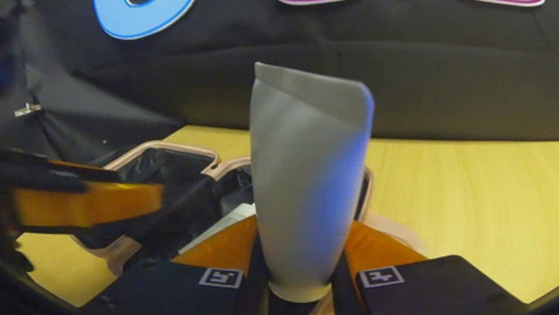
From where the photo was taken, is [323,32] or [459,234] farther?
[323,32]

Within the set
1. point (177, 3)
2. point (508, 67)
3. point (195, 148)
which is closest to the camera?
point (508, 67)

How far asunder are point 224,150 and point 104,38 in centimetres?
38.7

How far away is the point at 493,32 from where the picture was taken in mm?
206

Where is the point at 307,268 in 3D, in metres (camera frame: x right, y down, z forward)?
(0.010, 0.051, 0.092)

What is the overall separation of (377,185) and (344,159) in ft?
1.08

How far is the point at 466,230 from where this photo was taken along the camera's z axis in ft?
0.82

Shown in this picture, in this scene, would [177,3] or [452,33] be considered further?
[177,3]

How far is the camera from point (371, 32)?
0.28m

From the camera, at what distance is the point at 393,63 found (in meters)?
0.31

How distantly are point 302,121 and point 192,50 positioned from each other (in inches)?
16.46

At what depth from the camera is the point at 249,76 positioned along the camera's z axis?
0.41 metres

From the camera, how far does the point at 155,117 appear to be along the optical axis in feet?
1.72

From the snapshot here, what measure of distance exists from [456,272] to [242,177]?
35.7 centimetres

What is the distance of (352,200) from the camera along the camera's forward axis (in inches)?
2.97

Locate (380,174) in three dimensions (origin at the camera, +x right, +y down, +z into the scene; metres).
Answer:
(0.161, 0.034, 0.381)

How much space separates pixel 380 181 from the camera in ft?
1.21

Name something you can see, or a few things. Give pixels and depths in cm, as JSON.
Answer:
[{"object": "upright tube", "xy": [307, 179], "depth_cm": 7.0}]
